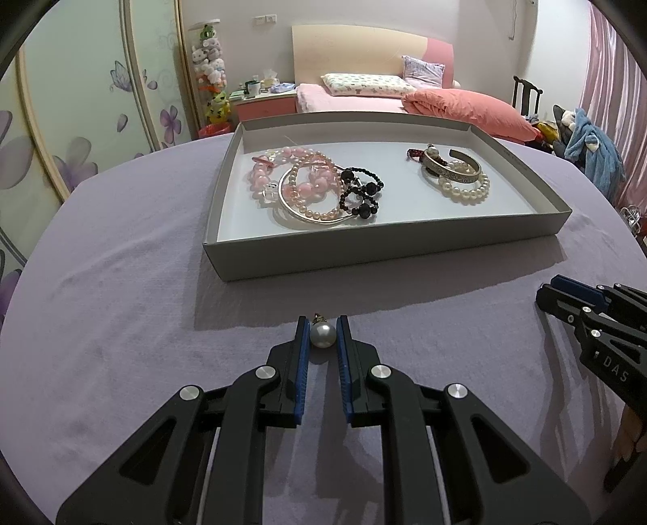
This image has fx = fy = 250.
Give the depth of the point at [168, 381] relative to the camera.
Answer: About 4.2 inches.
Compute the depth of the point at [377, 429] in camera coordinates.
Answer: About 3.7 inches.
Say the depth of the point at [348, 459].
Answer: About 3.4 inches.
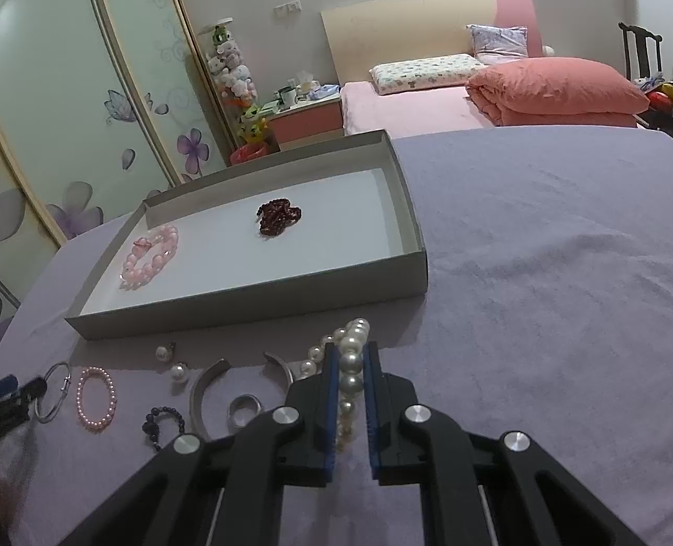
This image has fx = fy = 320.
Give the depth of the point at [406, 366] relative to the camera.
Answer: About 6.4 inches.
Compute the depth of the point at [221, 173] in camera coordinates.
Answer: About 13.9 inches.
Say the depth of the point at [242, 102].
Answer: About 72.5 inches.
